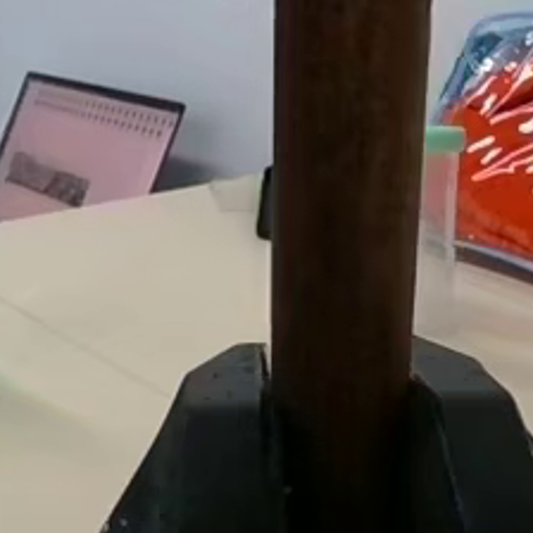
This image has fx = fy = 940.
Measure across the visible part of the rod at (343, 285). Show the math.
Real size ≈ 1.2 cm
Edge pixels: (273, 284), (413, 286)
Apparent size = √((413 - 273)² + (286 - 284)²) = 140 px
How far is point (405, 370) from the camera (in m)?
0.081
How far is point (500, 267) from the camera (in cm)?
67.0
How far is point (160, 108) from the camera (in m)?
1.005
